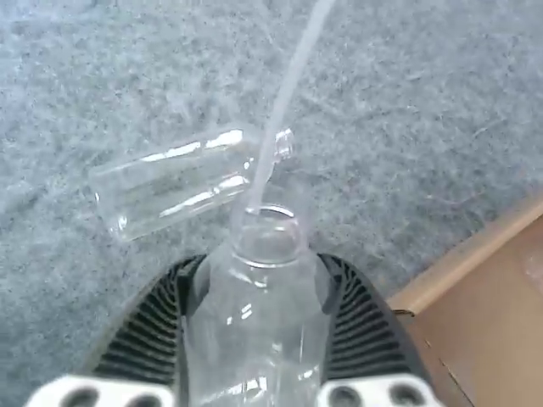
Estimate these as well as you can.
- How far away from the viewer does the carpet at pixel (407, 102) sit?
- The camera is 27.2 centimetres from the carpet at pixel (407, 102).
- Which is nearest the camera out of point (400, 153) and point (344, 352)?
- Point (344, 352) is the nearer one.
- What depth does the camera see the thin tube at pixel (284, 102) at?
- The camera is 25.8 centimetres from the thin tube at pixel (284, 102).
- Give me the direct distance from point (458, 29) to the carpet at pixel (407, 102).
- Best guess: 8.6 centimetres.
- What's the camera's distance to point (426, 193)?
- I'd say 25.1 centimetres.
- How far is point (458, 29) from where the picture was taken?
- Estimated at 30.0 centimetres.
